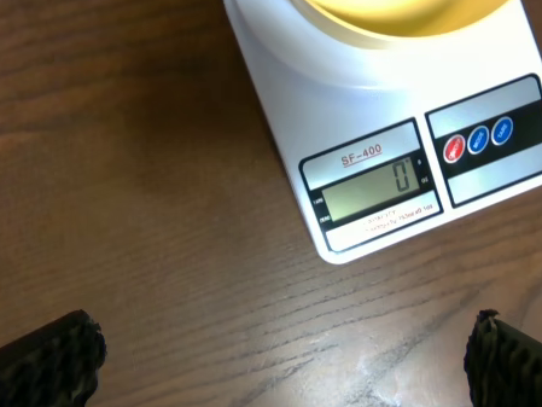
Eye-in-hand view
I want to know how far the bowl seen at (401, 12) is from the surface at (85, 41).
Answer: About 17.3cm.
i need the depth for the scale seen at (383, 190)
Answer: About 21.0cm.
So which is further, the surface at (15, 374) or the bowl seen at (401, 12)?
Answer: The bowl seen at (401, 12).
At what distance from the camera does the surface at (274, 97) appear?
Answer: About 20.4cm.
